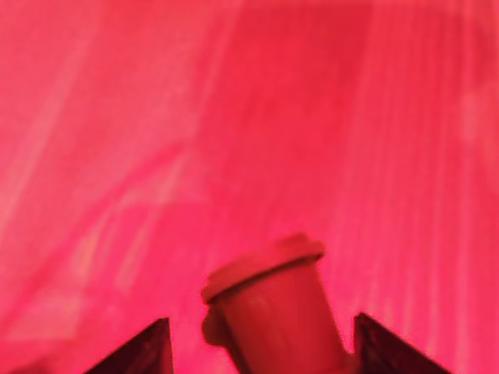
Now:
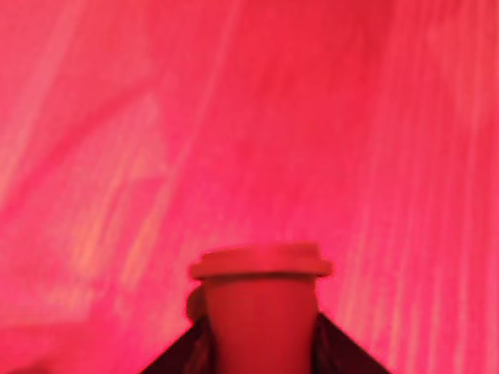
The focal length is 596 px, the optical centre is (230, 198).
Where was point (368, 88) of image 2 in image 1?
[343, 110]
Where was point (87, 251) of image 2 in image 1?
[84, 262]
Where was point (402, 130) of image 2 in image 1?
[375, 146]
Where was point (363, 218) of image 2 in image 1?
[338, 225]
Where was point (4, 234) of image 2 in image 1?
[11, 249]
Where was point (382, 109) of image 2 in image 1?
[356, 128]
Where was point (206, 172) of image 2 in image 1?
[194, 189]
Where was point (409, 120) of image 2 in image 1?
[381, 136]
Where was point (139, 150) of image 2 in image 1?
[133, 172]
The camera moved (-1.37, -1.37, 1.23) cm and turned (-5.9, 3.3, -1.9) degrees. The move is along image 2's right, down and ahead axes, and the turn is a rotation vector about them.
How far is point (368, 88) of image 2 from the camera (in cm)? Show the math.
In image 1: (343, 110)
Lens distortion: small
Corrected for the turn = (343, 110) rotated by (5.9, -3.3, 1.9) degrees = (314, 51)
Shift in x = 314 - 368 = -54 px
Pixels from centre = 314 - 230 = 84 px
Depth = (focal length * move right - pixels from centre * move ahead) / shift = (596 * (-1.37) - 84 * 1.23) / (-54) = (-816.52 - 103.32) / (-54) = -919.84 / (-54) = 17.0 cm
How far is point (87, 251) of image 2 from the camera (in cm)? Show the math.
In image 1: (84, 262)
Lens distortion: small
Corrected for the turn = (84, 262) rotated by (5.9, -3.3, 1.9) degrees = (47, 195)
Shift in y = 195 - 251 = -56 px
Pixels from centre = 195 - 198 = -3 px
Depth = (focal length * move down - pixels from centre * move ahead) / shift = (596 * (-1.37) - (-3) * 1.23) / (-56) = (-816.52 - (-3.69)) / (-56) = -812.83 / (-56) = 14.5 cm
